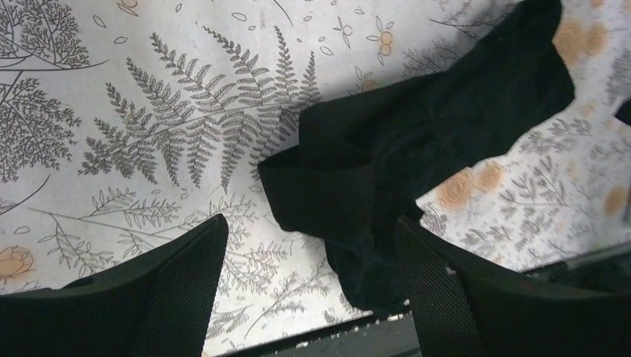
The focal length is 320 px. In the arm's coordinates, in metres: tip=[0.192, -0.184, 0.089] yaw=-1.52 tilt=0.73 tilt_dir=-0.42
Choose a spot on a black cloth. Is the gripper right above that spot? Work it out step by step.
Black cloth: at (391, 137)
Where the gripper would land: (287, 199)
Error right in the picture ~ 0.075 m
Error up in the picture ~ 0.032 m
Picture right, in the arm's axes = (cos(yaw), sin(yaw)) = (cos(-1.52), sin(-1.52)) = (0.051, -0.999)
Picture up, in the arm's axes = (-sin(yaw), cos(yaw)) = (0.999, 0.051)
Move = error right * picture right + error up * picture up = 0.075 * (0.051, -0.999) + 0.032 * (0.999, 0.051) = (0.036, -0.073) m
Target = tip + move = (0.192, -0.184) + (0.036, -0.073) = (0.228, -0.257) m
Length of the move = sqrt(0.036**2 + (-0.073)**2) = 0.081 m
Lined up (within 0.02 m)? 0.081 >= 0.02, so no
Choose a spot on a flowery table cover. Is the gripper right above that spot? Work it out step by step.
Flowery table cover: at (158, 89)
Where the gripper would land: (287, 199)
Error right in the picture ~ -0.064 m
Error up in the picture ~ 0.061 m
Picture right, in the arm's axes = (cos(yaw), sin(yaw)) = (cos(-1.52), sin(-1.52)) = (0.051, -0.999)
Picture up, in the arm's axes = (-sin(yaw), cos(yaw)) = (0.999, 0.051)
Move = error right * picture right + error up * picture up = -0.064 * (0.051, -0.999) + 0.061 * (0.999, 0.051) = (0.058, 0.067) m
Target = tip + move = (0.192, -0.184) + (0.058, 0.067) = (0.250, -0.117) m
Length of the move = sqrt(0.058**2 + 0.067**2) = 0.089 m
Lined up (within 0.02 m)? 0.089 >= 0.02, so no
